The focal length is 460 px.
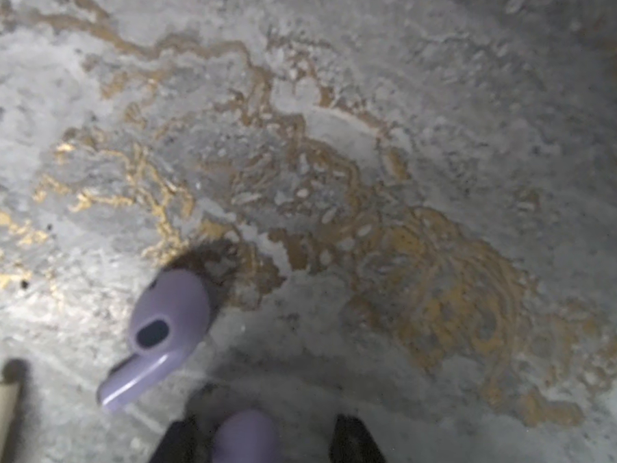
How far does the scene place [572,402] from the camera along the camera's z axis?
0.104m

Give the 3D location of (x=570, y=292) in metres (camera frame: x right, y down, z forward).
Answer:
(0.051, 0.011, 0.098)

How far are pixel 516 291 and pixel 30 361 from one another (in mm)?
100

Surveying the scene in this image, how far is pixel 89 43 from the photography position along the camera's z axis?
0.078 m

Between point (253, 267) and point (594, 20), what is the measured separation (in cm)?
7.5

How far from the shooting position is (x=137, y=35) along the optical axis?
78mm

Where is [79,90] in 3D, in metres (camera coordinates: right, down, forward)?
(-0.043, -0.025, 0.080)

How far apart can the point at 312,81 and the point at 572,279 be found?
6.3 cm

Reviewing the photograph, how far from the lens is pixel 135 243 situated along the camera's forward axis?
0.289 feet

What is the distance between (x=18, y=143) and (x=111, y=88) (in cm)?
2.1

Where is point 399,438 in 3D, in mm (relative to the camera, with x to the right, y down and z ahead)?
(18, 40, 103)

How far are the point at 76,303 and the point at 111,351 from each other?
12mm

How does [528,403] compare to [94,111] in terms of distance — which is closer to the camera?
[94,111]

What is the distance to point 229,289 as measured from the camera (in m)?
0.092

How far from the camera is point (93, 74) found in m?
0.079

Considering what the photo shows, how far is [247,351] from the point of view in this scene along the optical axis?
0.096 meters

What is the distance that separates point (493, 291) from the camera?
0.316ft

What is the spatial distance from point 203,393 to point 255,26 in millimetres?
70

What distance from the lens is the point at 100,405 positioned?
0.296 ft
